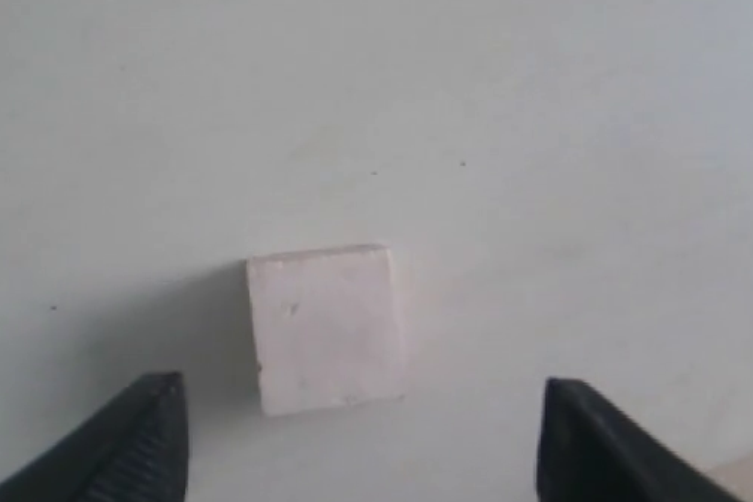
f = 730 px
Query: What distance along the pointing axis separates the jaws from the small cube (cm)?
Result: 6.9 cm
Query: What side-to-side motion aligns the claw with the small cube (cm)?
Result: 1.1 cm to the left
